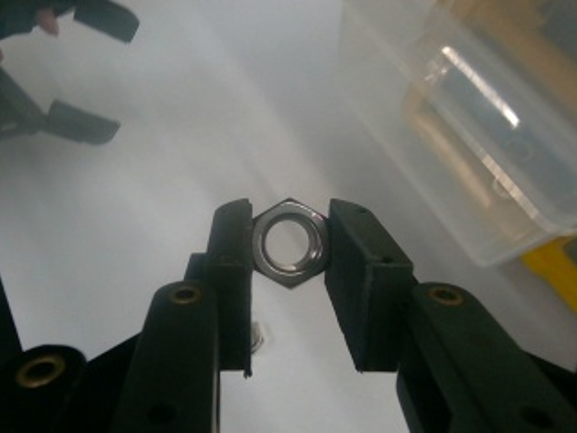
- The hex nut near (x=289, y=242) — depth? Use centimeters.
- around 29 centimeters
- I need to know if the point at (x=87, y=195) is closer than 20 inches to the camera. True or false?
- true
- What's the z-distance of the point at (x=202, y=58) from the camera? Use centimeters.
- around 36 centimeters
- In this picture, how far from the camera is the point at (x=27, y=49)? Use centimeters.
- around 35 centimeters
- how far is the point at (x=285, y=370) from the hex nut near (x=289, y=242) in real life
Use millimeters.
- around 89 millimeters
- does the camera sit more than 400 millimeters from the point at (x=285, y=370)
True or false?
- false
